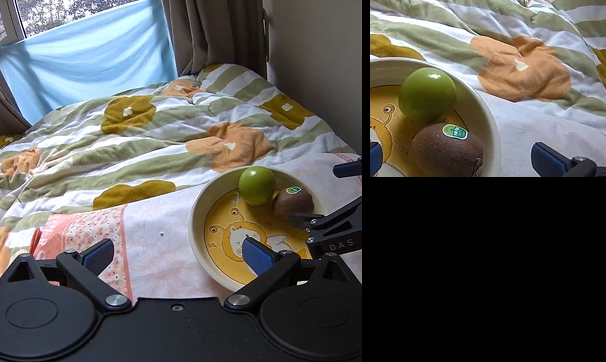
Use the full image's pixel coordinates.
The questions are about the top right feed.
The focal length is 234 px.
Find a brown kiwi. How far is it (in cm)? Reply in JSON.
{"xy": [446, 152], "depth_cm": 17.8}
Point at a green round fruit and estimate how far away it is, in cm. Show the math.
Pixel: (426, 96)
Endpoints: (403, 114), (450, 77)
Size in pixels = √((450 - 403)² + (114 - 77)²) = 60 px
Real size ≈ 5.6 cm
Distance = focal length · real size / size in pixels = 234 · 5.6 / 60 = 21.8 cm
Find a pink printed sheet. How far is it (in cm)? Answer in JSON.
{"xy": [545, 129], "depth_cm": 25.4}
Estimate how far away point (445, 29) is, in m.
0.628
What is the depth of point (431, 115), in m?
0.207
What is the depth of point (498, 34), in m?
0.665
